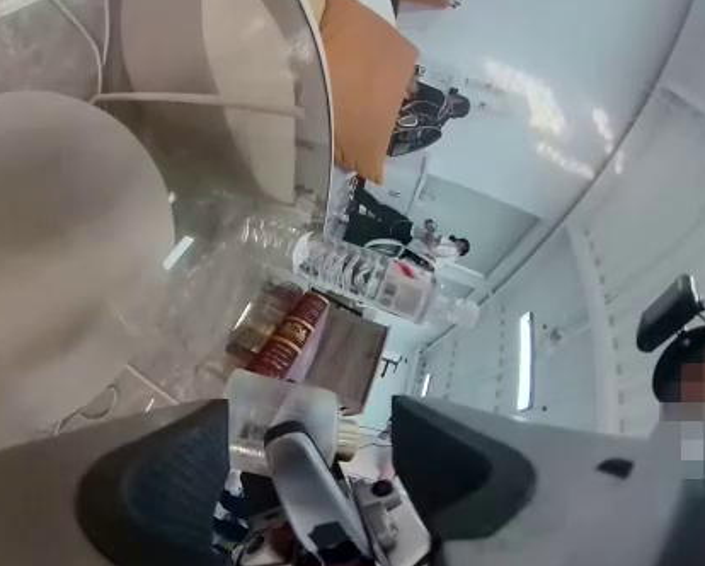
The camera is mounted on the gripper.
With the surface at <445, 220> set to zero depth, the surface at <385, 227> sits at -0.79 meters.
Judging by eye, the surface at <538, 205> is 3.13 meters from the camera.
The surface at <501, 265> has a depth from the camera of 4.32 meters.
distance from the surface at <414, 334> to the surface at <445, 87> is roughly 5.08 meters
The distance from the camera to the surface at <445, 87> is 2.24 meters.
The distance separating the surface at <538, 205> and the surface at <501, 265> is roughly 1.39 meters.
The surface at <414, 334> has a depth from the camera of 6.14 meters.
